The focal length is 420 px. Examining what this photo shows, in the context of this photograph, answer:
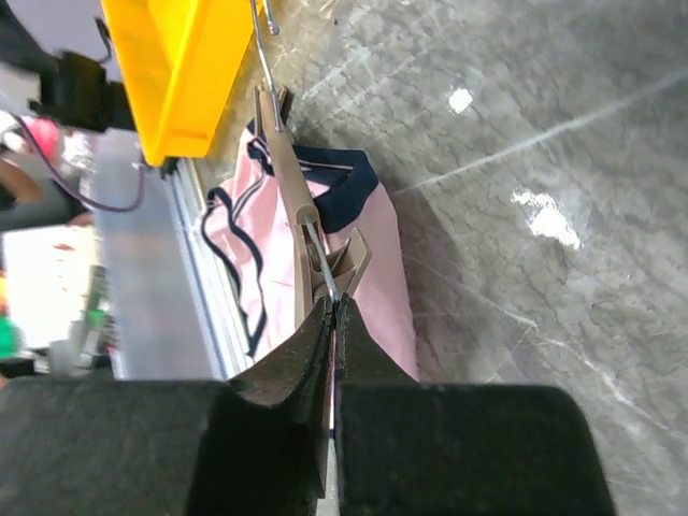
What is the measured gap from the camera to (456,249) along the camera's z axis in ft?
0.75

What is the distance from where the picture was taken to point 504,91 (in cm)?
20.5

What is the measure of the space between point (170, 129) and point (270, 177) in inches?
5.83

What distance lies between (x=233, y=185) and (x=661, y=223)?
32.1 cm

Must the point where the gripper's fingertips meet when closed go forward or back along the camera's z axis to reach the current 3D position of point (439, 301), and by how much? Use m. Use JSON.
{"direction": "forward", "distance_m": 0.089}

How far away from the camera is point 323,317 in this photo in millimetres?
122

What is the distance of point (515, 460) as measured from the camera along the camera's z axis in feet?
0.10

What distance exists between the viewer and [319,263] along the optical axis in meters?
0.16

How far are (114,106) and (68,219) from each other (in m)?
1.59

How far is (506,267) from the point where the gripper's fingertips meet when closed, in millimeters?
100

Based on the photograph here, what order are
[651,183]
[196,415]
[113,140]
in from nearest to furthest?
[196,415], [651,183], [113,140]

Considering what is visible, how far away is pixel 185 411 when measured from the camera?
33mm

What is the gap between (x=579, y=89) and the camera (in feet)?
0.59

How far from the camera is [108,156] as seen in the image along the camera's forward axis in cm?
88.4

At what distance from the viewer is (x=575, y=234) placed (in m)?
0.18

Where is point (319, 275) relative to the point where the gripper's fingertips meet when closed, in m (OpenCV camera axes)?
(-0.006, -0.011, 0.002)

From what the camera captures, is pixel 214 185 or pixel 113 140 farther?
pixel 113 140

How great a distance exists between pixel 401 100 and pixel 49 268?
72.88 inches

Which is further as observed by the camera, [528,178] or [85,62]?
[85,62]

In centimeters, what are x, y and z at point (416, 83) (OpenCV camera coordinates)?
(3.8, -10.1, 24.7)

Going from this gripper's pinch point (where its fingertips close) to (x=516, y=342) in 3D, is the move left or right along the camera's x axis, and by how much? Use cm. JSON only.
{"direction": "right", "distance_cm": 8.5}

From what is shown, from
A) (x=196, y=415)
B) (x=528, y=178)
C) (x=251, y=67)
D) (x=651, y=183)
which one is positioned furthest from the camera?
(x=251, y=67)

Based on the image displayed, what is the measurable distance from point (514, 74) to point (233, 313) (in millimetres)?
341

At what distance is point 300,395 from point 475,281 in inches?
6.53

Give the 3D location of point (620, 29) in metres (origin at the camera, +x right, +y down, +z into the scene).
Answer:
(0.107, -0.090, 0.167)

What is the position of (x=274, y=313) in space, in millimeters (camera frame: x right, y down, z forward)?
(-62, 47, 342)
